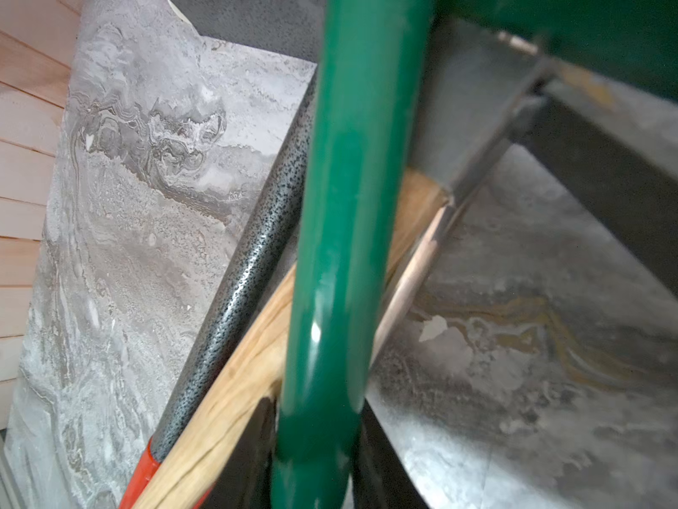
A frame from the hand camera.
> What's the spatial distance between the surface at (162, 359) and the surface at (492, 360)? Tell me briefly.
roughly 21.3 centimetres
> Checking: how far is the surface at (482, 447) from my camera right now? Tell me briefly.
It's roughly 11.0 centimetres from the lens.
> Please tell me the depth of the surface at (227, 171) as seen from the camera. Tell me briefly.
18.6 centimetres or so.
